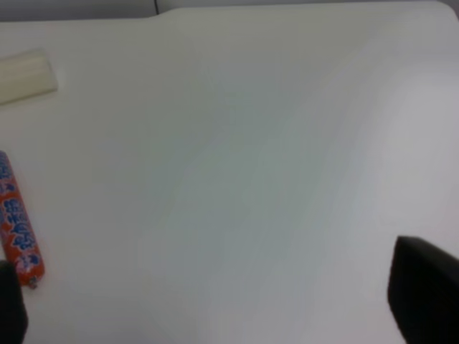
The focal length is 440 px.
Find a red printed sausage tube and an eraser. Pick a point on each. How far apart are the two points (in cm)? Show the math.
Red printed sausage tube: at (21, 249), depth: about 37.9 cm
Eraser: at (26, 73), depth: about 49.7 cm
Gap across the image: about 18.6 cm
Depth gap = 49.7 - 37.9 = 11.8 cm
Total distance = sqrt(gap across the image^2 + depth gap^2) = sqrt(18.6^2 + 11.8^2) = 22.0 cm
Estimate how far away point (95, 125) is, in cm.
49.4
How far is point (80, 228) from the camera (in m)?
0.419
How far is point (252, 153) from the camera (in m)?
0.468
